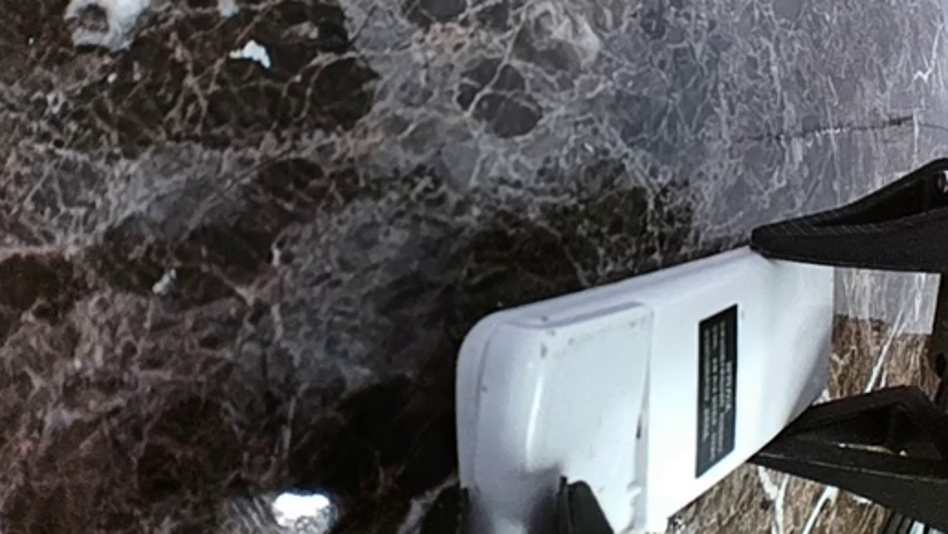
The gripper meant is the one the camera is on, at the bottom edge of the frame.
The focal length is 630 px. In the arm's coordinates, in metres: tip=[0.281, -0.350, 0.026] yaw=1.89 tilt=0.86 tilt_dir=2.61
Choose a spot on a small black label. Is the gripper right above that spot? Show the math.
Small black label: pixel (719, 331)
Spot straight below the gripper: (516, 510)
Error right in the image ≈ 0.055 m
Error up in the image ≈ 0.023 m
Image right, in the arm's axes = (cos(yaw), sin(yaw)) = (cos(1.89), sin(1.89)) = (-0.314, 0.949)
Image up, in the arm's axes = (-sin(yaw), cos(yaw)) = (-0.949, -0.314)
Move = error right × image right + error up × image up = 0.055 × (-0.314, 0.949) + 0.023 × (-0.949, -0.314) = (-0.039, 0.045) m
Target = tip + move = (0.281, -0.350) + (-0.039, 0.045) = (0.242, -0.305) m
Distance to move = √((-0.039)² + 0.045²) = 0.060 m
Lined up (within 0.02 m)? 0.060 ≥ 0.02, so no
